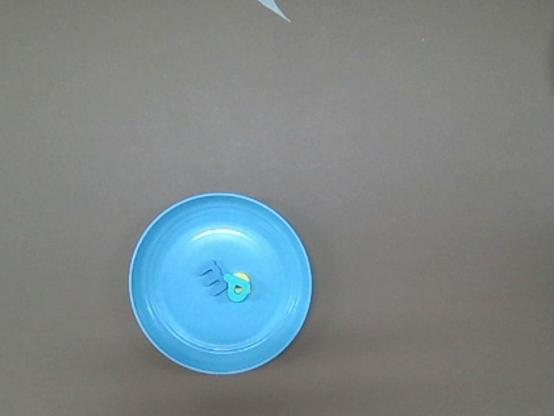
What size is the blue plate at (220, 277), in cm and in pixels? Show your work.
Real span ≈ 19.6 cm
Edge pixels: (129, 283), (311, 283)
Span in pixels = 311 - 129 = 182 px
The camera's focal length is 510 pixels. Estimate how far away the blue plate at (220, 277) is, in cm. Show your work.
Distance from the camera = focal length · real span / span in pixels = 510 · 19.6 / 182 = 54.9 cm
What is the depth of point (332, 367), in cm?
58.7
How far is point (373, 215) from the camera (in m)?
0.573
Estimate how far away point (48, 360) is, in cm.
57.7
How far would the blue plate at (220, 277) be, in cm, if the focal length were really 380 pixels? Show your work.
Distance from the camera = focal length · real span / span in pixels = 380 · 19.6 / 182 = 40.9 cm
